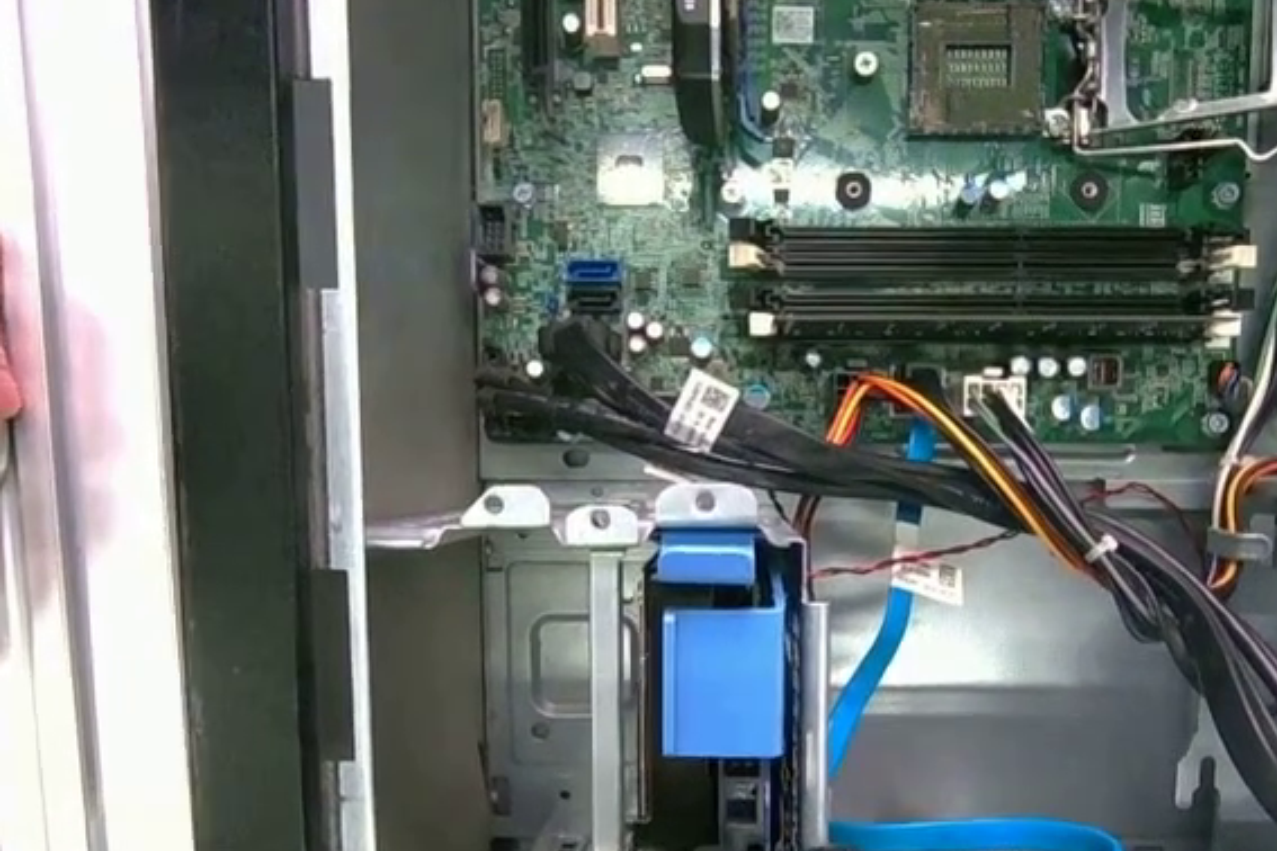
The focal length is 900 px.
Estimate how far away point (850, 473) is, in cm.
22.8
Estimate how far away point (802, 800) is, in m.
0.168
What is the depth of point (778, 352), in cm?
28.6
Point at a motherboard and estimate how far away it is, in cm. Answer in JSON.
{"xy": [798, 190], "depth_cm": 28.4}
